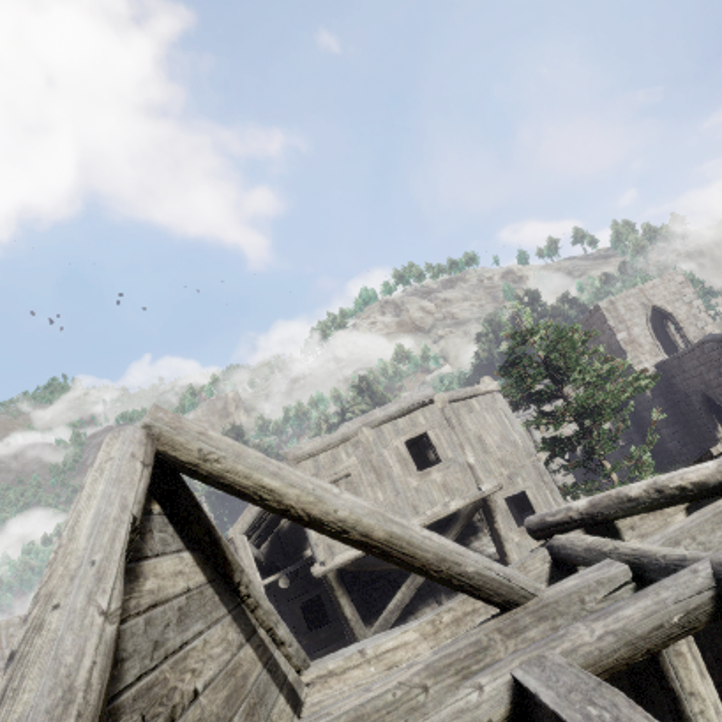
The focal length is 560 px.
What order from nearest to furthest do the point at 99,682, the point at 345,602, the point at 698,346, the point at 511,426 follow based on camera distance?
the point at 99,682 < the point at 345,602 < the point at 511,426 < the point at 698,346

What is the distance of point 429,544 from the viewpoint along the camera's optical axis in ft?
19.6

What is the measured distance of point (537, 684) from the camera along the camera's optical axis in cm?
422

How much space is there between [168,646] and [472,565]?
10.4 ft

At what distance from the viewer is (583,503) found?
8.80 m

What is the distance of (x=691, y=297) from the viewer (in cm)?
3177

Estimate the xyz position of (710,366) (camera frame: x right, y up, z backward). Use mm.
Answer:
(17166, -282, -26269)

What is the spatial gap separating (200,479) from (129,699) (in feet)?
6.41

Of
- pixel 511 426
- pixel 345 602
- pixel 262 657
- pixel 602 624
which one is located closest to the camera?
pixel 602 624

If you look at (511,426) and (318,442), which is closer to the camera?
(318,442)

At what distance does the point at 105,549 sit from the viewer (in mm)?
3414

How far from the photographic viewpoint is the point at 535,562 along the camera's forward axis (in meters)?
8.62

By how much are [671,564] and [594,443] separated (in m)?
15.6

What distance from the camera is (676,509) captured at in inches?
352

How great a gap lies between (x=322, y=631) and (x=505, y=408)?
9.18 metres

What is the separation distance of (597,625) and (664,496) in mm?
3821

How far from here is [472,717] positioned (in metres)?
4.47

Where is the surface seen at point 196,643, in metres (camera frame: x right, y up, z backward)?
(-1.30, -2.29, -4.86)

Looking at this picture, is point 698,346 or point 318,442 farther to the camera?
point 698,346

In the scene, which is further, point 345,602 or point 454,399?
point 454,399

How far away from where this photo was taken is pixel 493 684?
4585mm

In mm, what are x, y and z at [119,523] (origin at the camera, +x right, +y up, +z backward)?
(-1470, -996, -3694)

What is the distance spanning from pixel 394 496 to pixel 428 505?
36.0 inches
